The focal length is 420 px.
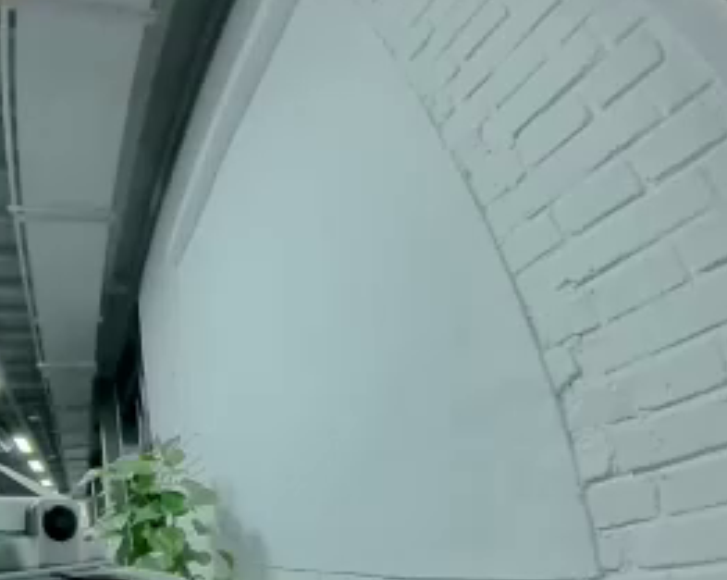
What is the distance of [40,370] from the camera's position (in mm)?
2718

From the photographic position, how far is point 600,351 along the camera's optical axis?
0.53 metres

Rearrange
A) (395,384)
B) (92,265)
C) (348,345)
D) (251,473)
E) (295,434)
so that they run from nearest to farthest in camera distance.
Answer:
(395,384) → (348,345) → (295,434) → (251,473) → (92,265)

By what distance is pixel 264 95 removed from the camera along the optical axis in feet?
4.31

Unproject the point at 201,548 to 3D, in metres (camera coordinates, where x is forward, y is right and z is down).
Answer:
(1.410, -0.652, 1.050)

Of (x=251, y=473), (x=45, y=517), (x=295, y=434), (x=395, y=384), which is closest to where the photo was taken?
(x=45, y=517)

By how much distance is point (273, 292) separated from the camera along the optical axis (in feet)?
3.90

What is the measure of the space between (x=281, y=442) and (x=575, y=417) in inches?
31.80

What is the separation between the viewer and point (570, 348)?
56.2 cm

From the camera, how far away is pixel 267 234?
4.052 ft

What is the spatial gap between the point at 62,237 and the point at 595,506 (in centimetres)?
241.5

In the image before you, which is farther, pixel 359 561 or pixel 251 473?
pixel 251 473

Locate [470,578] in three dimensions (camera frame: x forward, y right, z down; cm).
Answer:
(59.8, 20.2, 46.6)

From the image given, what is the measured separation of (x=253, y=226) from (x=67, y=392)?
3.07 meters

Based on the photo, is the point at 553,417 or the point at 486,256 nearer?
the point at 553,417

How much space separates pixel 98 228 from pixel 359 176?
1.73 m

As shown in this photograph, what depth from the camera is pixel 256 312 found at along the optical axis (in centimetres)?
126.8

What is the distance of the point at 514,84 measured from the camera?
0.66 m

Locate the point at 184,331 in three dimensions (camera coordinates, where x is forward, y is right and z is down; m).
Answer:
(1.820, -0.817, 0.167)

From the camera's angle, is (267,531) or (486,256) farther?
(267,531)

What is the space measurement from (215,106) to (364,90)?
95.7 cm

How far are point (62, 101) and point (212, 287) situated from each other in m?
0.98

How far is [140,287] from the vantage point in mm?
2762
